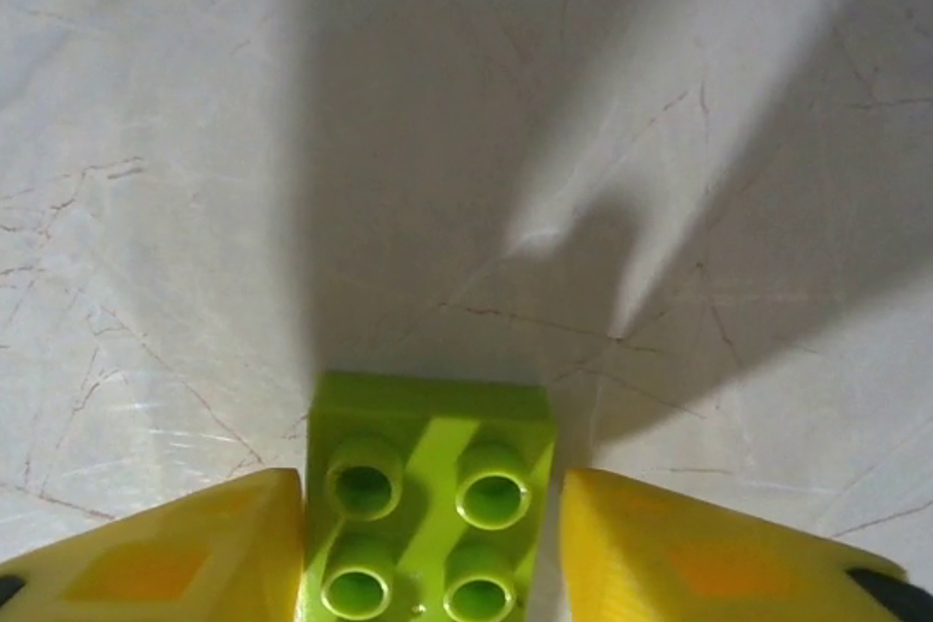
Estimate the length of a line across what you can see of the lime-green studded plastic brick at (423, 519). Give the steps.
Real size: about 3.1 cm
Opposite edges: (307, 515), (541, 525)
Size in the image = sqrt((541 - 307)^2 + (525 - 515)^2) = 234 px
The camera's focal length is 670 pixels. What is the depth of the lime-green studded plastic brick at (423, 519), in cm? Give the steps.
Depth = focal length * real size / size in the image = 670 * 3.1 / 234 = 8.9 cm
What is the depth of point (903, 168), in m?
0.08
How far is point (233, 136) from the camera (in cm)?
8.2
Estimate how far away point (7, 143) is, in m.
0.08
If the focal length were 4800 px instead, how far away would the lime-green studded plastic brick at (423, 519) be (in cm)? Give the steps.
Depth = focal length * real size / size in the image = 4800 * 3.1 / 234 = 63.6 cm
